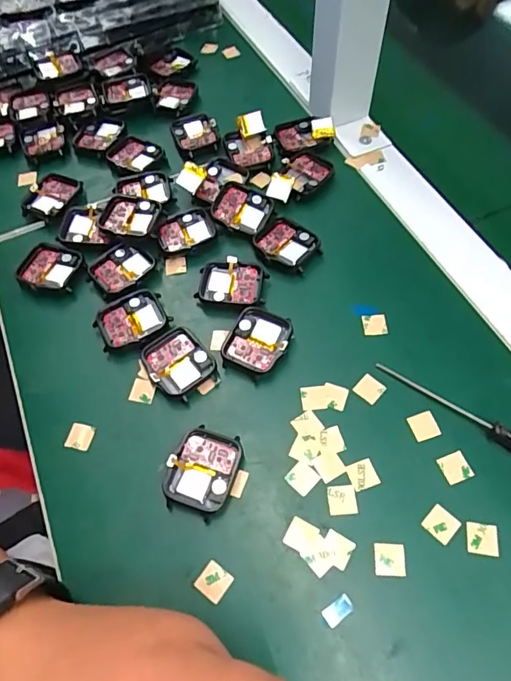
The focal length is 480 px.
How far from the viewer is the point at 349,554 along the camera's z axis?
254mm

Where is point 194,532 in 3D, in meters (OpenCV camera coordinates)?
(-0.034, 0.106, 0.265)

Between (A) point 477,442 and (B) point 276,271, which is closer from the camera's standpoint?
(A) point 477,442

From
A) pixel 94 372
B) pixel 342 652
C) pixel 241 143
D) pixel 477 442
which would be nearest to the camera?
pixel 342 652

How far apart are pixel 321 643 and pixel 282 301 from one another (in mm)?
205

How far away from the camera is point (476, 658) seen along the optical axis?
229 mm

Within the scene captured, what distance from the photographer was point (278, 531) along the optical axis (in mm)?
261

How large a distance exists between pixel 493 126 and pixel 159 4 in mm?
1451

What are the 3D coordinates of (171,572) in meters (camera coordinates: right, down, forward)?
(-0.045, 0.123, 0.254)

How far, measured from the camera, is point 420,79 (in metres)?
1.360

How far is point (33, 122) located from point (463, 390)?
42.0 centimetres

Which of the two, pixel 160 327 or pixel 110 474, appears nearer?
pixel 110 474

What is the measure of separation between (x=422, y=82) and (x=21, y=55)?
124.3 cm

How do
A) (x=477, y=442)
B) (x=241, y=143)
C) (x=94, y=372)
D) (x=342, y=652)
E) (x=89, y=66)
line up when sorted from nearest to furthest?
(x=342, y=652)
(x=477, y=442)
(x=94, y=372)
(x=241, y=143)
(x=89, y=66)

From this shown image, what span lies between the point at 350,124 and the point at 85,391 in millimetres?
315

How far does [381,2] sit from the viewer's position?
346 millimetres

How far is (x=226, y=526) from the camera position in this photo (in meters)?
0.266

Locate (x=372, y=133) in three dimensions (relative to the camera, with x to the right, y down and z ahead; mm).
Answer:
(100, -178, 413)

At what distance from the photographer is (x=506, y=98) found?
148.7cm

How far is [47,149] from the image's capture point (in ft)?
1.375

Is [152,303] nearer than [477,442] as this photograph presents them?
No

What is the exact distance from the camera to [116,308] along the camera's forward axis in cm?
33.0

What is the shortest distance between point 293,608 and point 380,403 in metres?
0.124
